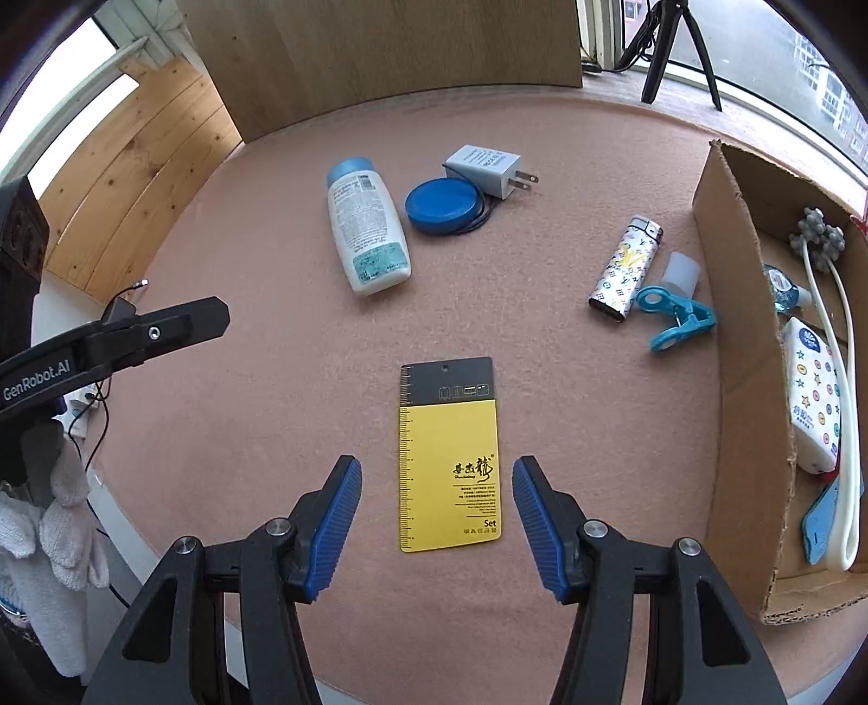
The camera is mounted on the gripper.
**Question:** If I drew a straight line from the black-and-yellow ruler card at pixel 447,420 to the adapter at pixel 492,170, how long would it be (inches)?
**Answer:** ~6.5 inches

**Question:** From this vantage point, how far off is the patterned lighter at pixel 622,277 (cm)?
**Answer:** Estimated at 15.9 centimetres.

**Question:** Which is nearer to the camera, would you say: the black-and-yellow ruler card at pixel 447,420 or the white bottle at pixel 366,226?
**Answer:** The black-and-yellow ruler card is nearer the lens.

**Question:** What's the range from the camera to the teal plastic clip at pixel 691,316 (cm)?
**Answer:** 13.8 centimetres or so.

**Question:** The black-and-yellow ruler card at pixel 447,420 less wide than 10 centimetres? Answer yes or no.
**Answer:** yes

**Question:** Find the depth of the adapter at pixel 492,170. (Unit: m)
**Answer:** The adapter at pixel 492,170 sits about 0.191 metres away.

